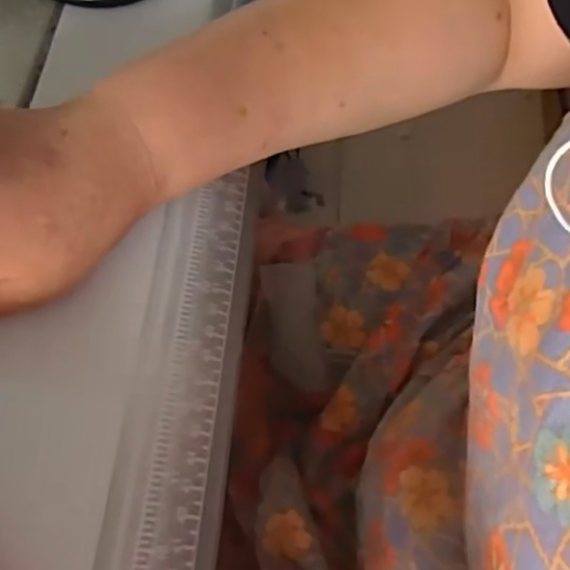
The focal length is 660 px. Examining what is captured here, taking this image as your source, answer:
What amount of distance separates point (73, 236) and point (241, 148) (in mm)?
80

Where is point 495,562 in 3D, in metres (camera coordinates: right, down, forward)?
(0.065, 0.086, 0.231)

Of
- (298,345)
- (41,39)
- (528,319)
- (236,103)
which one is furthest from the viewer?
(298,345)

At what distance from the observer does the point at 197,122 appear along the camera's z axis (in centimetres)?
25.5

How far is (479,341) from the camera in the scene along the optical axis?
261 millimetres

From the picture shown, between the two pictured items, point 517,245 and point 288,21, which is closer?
point 517,245

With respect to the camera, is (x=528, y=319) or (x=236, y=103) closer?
(x=528, y=319)

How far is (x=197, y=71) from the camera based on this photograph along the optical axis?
25.8 cm

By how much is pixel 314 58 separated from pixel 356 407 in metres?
0.227

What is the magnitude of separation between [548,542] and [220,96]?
18.3 cm

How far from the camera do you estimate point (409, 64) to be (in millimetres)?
293

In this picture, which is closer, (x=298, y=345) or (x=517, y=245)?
(x=517, y=245)

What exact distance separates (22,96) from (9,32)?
0.146 feet

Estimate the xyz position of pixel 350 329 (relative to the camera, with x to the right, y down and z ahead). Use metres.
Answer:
(0.041, 0.027, 0.433)

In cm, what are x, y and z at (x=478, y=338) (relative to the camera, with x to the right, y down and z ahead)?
(7.1, 1.9, 26.2)

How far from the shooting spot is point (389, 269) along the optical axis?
446 mm

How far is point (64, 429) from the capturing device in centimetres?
25.6

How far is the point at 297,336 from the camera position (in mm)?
444

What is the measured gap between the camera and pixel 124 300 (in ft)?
0.909

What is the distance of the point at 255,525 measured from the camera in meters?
0.407

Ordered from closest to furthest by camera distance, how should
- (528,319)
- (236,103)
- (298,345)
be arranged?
(528,319) → (236,103) → (298,345)

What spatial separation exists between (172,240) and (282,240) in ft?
0.599

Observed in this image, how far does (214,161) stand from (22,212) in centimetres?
8.1
